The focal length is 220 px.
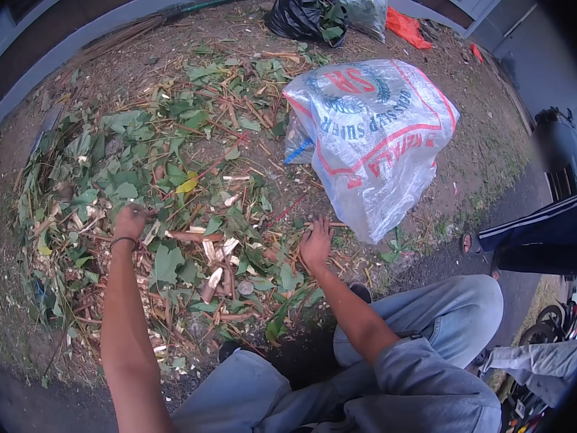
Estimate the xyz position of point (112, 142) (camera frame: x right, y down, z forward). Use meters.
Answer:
(-0.572, -0.246, 0.527)

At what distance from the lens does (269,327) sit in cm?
57.9

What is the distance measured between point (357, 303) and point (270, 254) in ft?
0.90

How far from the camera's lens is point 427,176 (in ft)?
1.83

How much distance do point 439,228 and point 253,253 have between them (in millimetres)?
792

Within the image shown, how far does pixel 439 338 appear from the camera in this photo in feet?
0.80

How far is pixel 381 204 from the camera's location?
0.46 metres

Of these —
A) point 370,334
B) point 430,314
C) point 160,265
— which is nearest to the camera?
point 430,314

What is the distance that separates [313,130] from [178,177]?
38.8 cm

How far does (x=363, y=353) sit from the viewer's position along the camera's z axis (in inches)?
12.85

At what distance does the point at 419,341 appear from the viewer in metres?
0.25

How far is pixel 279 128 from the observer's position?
70.8 centimetres

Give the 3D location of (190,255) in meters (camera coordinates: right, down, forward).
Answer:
(-0.260, 0.104, 0.548)

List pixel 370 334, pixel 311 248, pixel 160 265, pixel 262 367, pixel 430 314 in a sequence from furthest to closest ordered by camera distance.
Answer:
pixel 311 248, pixel 160 265, pixel 262 367, pixel 370 334, pixel 430 314

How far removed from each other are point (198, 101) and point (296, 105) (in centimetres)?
42.4

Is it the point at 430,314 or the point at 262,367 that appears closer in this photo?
the point at 430,314

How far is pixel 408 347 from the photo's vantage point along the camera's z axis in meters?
0.25

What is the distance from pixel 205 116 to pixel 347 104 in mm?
461

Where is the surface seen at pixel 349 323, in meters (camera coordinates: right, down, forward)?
(0.123, 0.209, 0.387)

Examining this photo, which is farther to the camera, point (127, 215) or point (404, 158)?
point (404, 158)

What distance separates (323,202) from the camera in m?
0.70

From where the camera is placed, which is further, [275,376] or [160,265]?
[160,265]

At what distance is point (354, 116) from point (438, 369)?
0.48 metres
